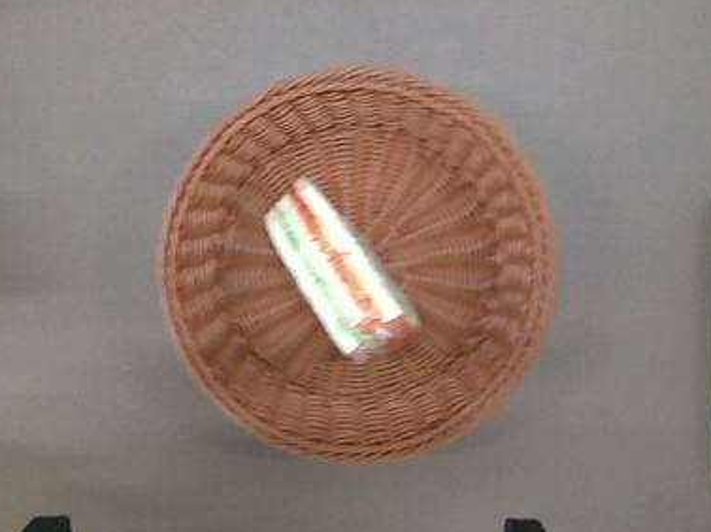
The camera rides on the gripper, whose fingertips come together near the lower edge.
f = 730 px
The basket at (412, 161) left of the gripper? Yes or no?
no
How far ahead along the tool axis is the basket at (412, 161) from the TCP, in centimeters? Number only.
42.8
